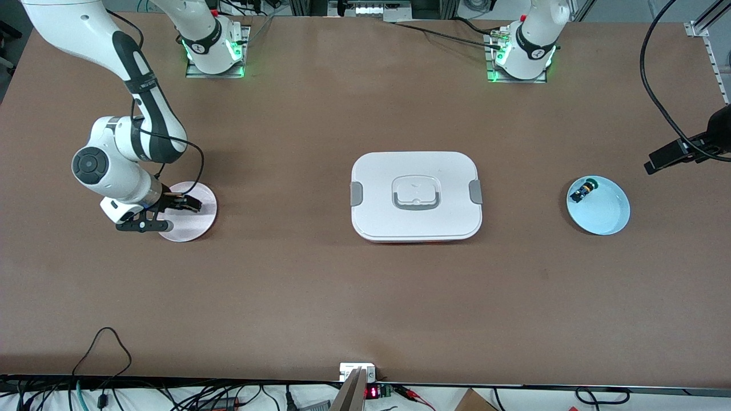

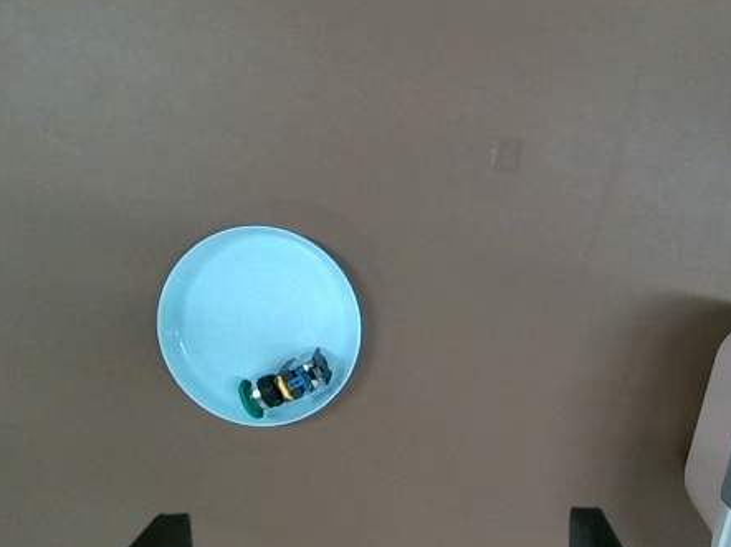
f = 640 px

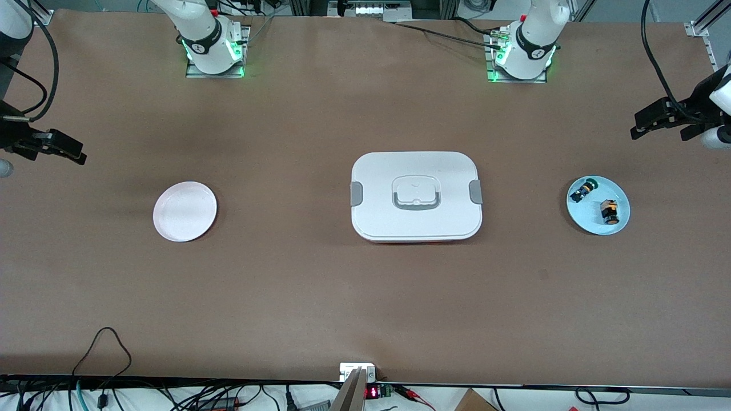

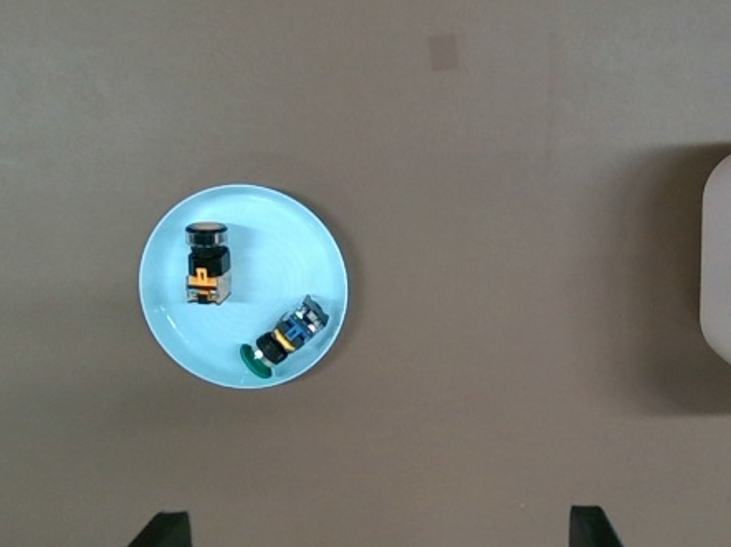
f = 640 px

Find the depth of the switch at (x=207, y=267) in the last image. approximately 21.7 inches
